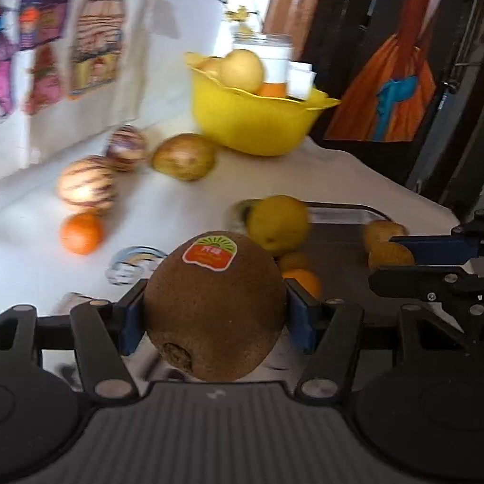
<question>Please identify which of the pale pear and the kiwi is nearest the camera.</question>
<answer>The pale pear and the kiwi differ in depth, and the closer of them is the kiwi.</answer>
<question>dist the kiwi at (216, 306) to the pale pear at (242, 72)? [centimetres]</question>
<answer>The Euclidean distance from the kiwi to the pale pear measures 32.3 centimeters.</answer>
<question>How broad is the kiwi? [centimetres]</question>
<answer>To fit around the kiwi, the fingers should spread 5.2 centimeters.</answer>
